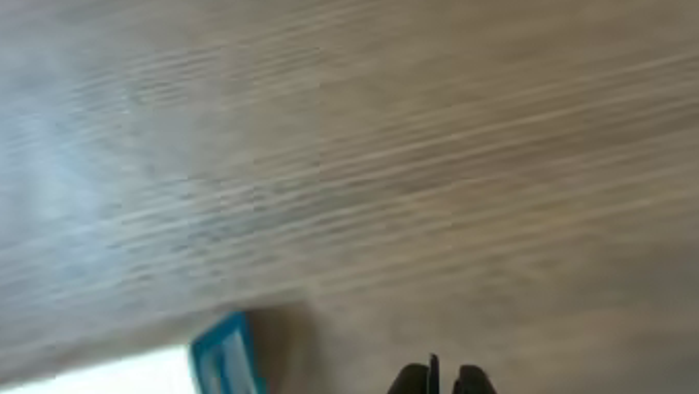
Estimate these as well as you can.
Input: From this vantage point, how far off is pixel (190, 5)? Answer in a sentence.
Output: Relative to the camera, pixel (190, 5) sits at a depth of 17.1 cm.
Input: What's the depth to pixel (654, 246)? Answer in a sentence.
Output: Seen from the camera, pixel (654, 246) lies at a depth of 15.3 cm.
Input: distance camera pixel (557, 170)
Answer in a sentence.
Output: The picture puts pixel (557, 170) at a depth of 15.6 cm.
